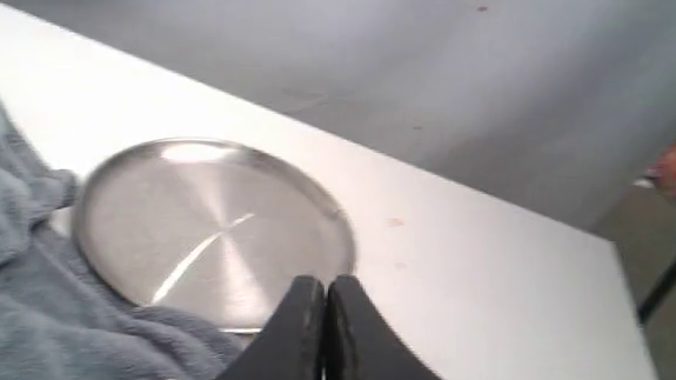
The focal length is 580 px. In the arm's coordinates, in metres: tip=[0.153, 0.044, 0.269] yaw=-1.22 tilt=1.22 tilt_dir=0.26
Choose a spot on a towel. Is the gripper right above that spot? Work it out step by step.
Towel: at (24, 317)
Where the gripper would land: below the image
Offset right in the image ≈ -0.130 m
Offset up in the image ≈ 0.174 m
Image right, in the arm's axes = (cos(yaw), sin(yaw)) = (cos(-1.22), sin(-1.22)) = (0.344, -0.939)
Image up, in the arm's axes = (-sin(yaw), cos(yaw)) = (0.939, 0.344)
Move = offset right × image right + offset up × image up = -0.130 × (0.344, -0.939) + 0.174 × (0.939, 0.344) = (0.119, 0.182) m
New position = tip + move = (0.153, 0.044) + (0.119, 0.182) = (0.272, 0.226) m
Distance to move = √(0.119² + 0.182²) = 0.217 m
Lined up (within 0.02 m)? 0.217 ≥ 0.02, so no
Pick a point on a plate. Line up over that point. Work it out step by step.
Plate: at (207, 227)
Where the gripper would land: below the image
Offset right in the image ≈ -0.021 m
Offset up in the image ≈ 0.324 m
Image right, in the arm's axes = (cos(yaw), sin(yaw)) = (cos(-1.22), sin(-1.22)) = (0.344, -0.939)
Image up, in the arm's axes = (-sin(yaw), cos(yaw)) = (0.939, 0.344)
Move = offset right × image right + offset up × image up = -0.021 × (0.344, -0.939) + 0.324 × (0.939, 0.344) = (0.297, 0.131) m
New position = tip + move = (0.153, 0.044) + (0.297, 0.131) = (0.450, 0.175) m
Distance to move = √(0.297² + 0.131²) = 0.325 m
Lined up before the move (within 0.02 m)? 0.325 ≥ 0.02, so no
